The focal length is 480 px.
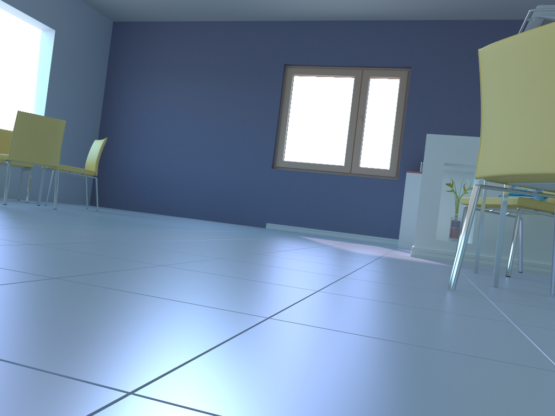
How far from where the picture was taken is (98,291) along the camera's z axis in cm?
76

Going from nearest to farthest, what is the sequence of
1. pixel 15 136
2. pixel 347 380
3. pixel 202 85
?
pixel 347 380 → pixel 15 136 → pixel 202 85

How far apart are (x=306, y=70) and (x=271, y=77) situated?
425 mm

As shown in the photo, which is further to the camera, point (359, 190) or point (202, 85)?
point (202, 85)

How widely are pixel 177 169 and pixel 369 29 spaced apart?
112 inches

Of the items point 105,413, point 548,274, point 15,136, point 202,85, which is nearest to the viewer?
point 105,413

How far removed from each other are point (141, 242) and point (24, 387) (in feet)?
4.62

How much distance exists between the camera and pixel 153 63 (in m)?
6.27

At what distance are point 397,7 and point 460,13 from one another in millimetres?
662

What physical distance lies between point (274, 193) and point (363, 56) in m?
1.87

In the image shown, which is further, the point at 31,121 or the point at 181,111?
the point at 181,111

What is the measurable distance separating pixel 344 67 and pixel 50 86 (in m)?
3.42

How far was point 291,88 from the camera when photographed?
5756 millimetres

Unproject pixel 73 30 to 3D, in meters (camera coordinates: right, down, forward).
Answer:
(-2.46, -2.15, 5.81)

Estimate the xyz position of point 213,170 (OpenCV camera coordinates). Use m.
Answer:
(-0.79, -0.47, 5.94)

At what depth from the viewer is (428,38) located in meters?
5.28

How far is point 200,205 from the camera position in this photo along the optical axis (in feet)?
19.6

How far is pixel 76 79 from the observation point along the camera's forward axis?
5950 millimetres

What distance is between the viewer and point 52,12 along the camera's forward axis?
5.47 metres

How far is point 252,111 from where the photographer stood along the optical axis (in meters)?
5.83

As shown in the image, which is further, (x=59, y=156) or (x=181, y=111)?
(x=181, y=111)

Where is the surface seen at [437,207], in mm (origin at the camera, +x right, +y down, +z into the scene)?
(1018, -2, 3065)

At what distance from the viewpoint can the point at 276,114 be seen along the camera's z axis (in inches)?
226
